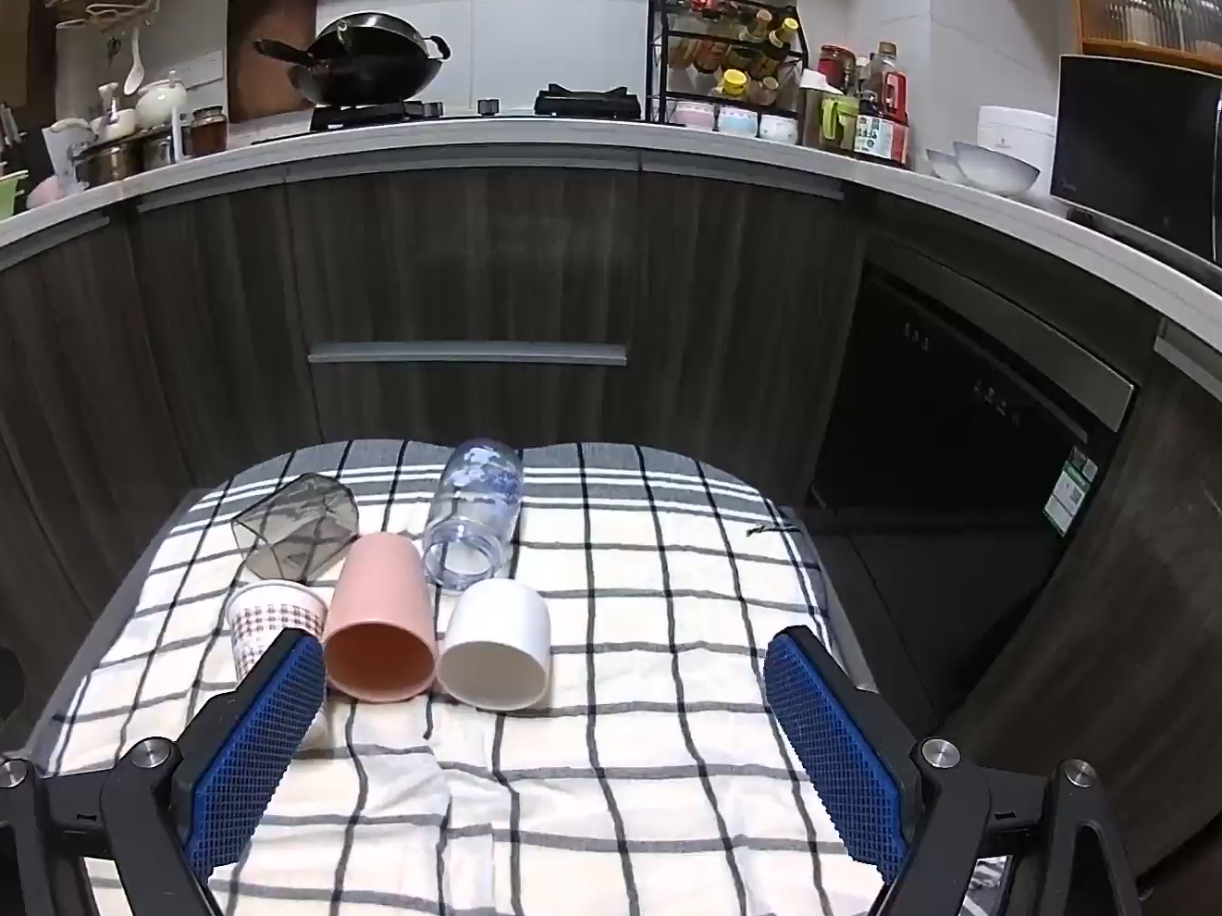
### How broad is the white cup at (497, 641)?
Approximately 0.062 m.

### Between the white cup at (497, 641) and the wrinkled checked cloth at (620, 859), what's the distance?
Estimated: 0.145 m.

### Of the two, the wrinkled checked cloth and the pink cup at (384, 575), which one is farther back?
The pink cup is the more distant one.

